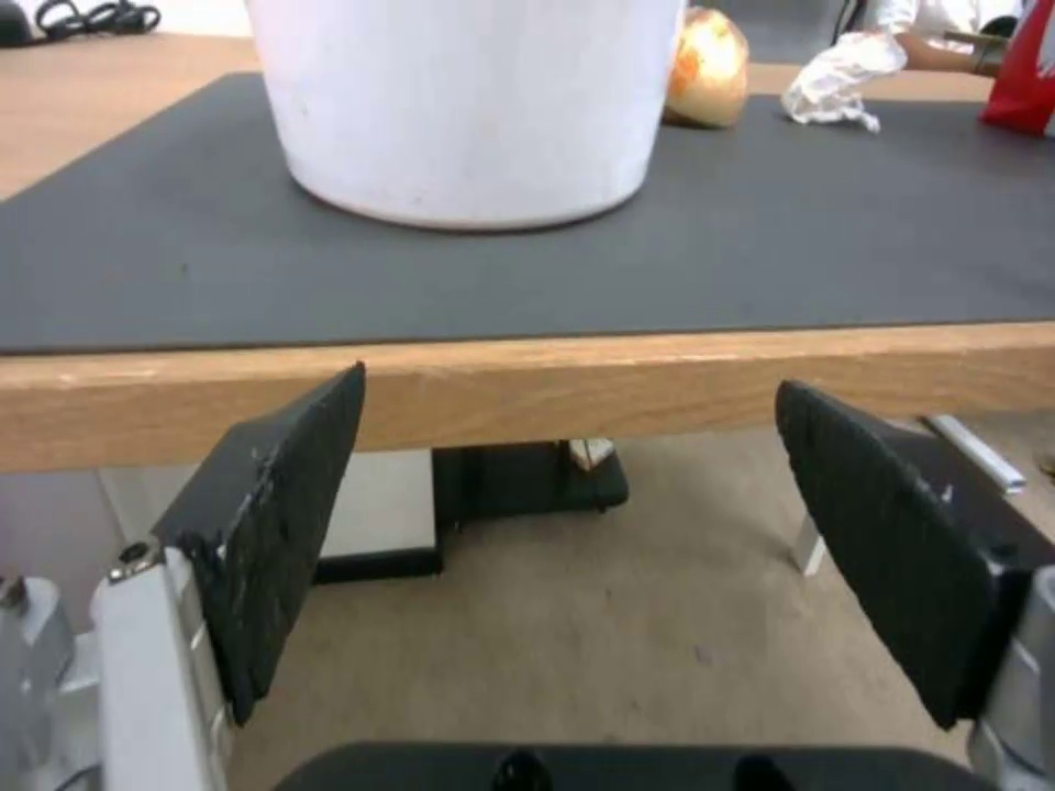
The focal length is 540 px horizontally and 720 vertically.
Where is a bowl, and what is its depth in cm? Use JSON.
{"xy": [463, 111], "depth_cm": 19.9}
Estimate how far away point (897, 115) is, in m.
0.495
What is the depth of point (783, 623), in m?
1.071
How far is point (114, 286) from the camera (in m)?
0.186
